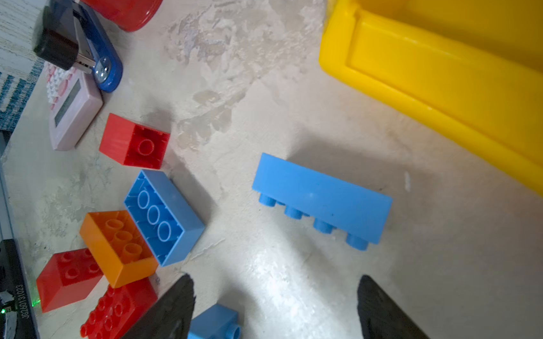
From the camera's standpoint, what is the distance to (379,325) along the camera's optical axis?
0.252ft

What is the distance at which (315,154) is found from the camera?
0.453ft

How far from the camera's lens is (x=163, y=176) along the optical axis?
0.181m

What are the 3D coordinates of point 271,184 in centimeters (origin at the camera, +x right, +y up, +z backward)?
(0.0, -0.7, -11.3)

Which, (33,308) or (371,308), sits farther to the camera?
(33,308)

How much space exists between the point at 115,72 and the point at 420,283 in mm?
314

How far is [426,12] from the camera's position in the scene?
0.378ft

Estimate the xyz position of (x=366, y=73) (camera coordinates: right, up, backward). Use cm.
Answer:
(4.3, 4.0, -9.6)

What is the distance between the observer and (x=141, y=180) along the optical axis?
174 millimetres

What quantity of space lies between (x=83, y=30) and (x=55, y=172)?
0.563 ft

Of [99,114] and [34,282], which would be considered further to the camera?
[34,282]

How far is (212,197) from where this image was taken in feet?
0.558

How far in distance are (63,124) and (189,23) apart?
0.184 metres

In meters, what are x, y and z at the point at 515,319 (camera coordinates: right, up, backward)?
(0.106, -0.061, -0.092)

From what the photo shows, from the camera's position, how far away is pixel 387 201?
8.9 cm

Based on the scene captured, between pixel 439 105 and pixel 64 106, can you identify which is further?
pixel 64 106

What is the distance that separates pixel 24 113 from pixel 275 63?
0.443 m

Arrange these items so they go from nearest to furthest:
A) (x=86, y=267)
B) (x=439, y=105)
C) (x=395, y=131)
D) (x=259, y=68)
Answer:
(x=439, y=105)
(x=395, y=131)
(x=259, y=68)
(x=86, y=267)

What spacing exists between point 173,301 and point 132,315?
0.416ft

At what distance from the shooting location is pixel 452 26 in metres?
0.110

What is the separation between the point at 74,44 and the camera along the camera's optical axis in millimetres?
208

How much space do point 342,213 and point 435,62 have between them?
2.54 inches

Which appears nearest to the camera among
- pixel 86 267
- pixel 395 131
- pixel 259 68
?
pixel 395 131
